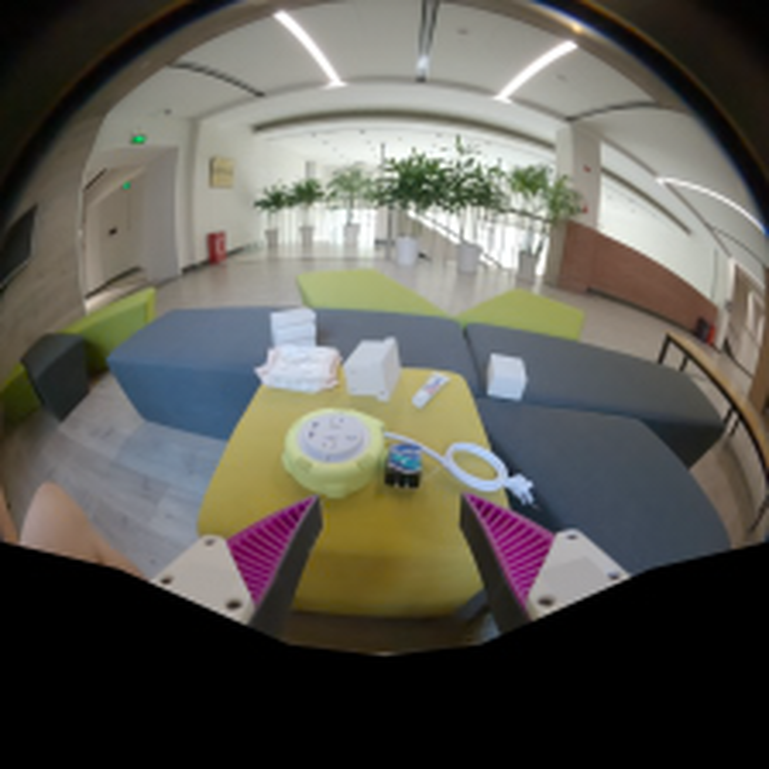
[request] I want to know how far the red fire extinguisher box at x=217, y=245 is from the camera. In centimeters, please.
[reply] ~428.8cm
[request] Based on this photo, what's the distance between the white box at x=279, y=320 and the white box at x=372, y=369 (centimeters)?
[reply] ~35.3cm
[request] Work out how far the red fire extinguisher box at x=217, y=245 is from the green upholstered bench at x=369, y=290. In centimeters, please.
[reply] ~458.2cm
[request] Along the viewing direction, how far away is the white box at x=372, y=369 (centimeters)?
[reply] ~51.9cm
